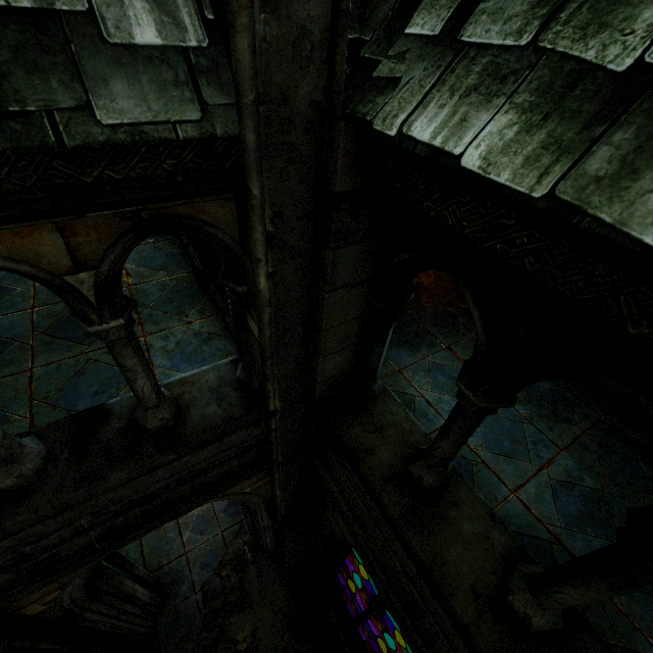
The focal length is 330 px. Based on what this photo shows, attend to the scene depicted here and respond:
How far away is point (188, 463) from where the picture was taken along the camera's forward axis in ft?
10.7

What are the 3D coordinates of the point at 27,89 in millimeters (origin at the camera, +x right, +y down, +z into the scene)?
(-1037, -822, 1131)

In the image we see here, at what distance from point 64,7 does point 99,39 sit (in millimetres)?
131

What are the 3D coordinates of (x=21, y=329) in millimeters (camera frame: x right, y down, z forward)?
(-4489, 38, 4812)

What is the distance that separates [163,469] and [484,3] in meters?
3.87

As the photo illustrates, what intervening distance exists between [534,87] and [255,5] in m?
1.02

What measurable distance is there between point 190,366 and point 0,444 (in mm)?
2345

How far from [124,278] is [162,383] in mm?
3634

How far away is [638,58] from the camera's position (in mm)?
925

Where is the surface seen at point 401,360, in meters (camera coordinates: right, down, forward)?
(1.12, 0.51, 4.87)

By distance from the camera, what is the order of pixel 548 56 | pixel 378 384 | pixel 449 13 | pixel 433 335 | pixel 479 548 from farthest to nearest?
pixel 433 335, pixel 378 384, pixel 479 548, pixel 449 13, pixel 548 56

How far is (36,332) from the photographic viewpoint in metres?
4.79

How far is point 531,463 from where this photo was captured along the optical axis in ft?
12.5

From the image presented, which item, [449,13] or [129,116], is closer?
[129,116]

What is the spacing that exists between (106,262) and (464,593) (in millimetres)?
3051

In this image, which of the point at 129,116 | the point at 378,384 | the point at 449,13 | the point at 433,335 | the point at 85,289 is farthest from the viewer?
the point at 433,335

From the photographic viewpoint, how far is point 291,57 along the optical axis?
1342 millimetres

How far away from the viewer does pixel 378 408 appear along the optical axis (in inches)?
126

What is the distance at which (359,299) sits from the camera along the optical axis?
240 centimetres

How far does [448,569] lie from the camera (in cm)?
229

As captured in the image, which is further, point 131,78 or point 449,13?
point 449,13

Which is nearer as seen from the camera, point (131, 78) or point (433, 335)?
point (131, 78)

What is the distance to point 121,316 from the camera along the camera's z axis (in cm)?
203
